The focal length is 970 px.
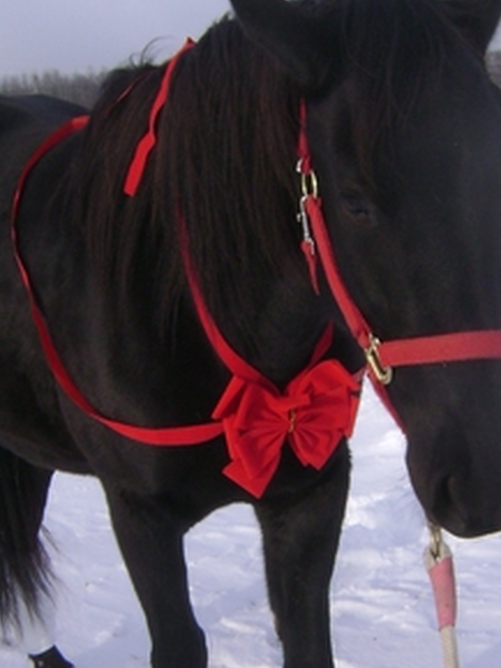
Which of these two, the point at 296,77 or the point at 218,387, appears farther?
the point at 218,387

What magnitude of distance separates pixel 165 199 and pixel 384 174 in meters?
0.65

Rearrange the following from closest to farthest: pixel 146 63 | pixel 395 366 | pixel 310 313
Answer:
pixel 395 366 < pixel 310 313 < pixel 146 63

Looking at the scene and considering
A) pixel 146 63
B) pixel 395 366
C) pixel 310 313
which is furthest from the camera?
pixel 146 63

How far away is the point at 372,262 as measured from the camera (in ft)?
5.12

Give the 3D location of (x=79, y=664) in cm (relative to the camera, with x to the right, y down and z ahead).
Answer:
(-57, 111, 331)

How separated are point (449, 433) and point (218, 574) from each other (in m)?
2.59

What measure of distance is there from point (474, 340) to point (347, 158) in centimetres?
36

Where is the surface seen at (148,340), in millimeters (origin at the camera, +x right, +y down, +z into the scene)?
(-217, 14, 2086)

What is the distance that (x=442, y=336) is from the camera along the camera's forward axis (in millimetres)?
1497

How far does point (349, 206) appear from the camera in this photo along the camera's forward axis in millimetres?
1570

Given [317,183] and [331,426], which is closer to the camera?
[317,183]

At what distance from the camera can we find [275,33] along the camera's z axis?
62.6 inches

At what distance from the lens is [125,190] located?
83.5 inches

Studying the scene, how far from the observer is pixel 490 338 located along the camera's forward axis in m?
1.50

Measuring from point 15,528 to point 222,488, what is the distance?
4.40ft

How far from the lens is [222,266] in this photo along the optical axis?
1917 mm

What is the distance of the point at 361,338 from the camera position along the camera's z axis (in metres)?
1.62

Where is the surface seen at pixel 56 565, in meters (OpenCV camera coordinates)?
(-0.82, 0.97, 4.14)

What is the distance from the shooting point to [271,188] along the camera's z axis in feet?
5.91

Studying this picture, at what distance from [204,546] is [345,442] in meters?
2.10

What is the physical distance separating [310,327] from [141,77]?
32.3 inches

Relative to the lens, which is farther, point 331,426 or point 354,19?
point 331,426
